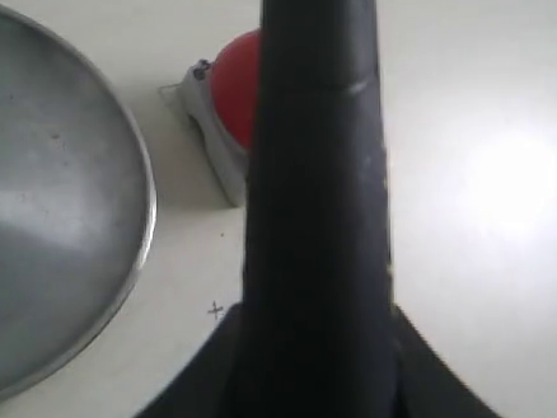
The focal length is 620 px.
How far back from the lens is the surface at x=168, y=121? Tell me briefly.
The surface at x=168, y=121 sits about 37.3 cm away.

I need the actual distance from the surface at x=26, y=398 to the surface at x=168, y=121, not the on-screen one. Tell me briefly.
I get 16.6 cm.

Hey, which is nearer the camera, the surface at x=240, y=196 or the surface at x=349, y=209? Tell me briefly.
The surface at x=349, y=209.

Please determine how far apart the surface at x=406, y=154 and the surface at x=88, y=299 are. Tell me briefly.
It comes to 25.3 cm.

